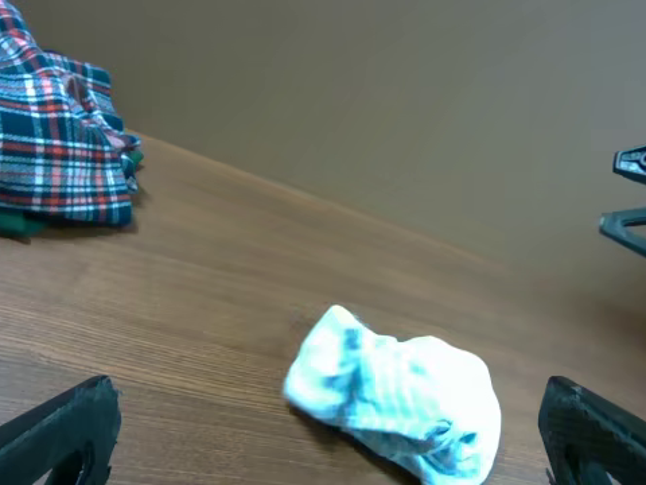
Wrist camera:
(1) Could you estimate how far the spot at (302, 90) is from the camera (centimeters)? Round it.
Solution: 56
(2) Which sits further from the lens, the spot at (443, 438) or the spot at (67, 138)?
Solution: spot at (67, 138)
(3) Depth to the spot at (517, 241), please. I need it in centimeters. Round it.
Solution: 70
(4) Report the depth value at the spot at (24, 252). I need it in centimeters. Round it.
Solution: 33
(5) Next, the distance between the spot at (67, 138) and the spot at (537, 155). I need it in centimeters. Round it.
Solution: 58
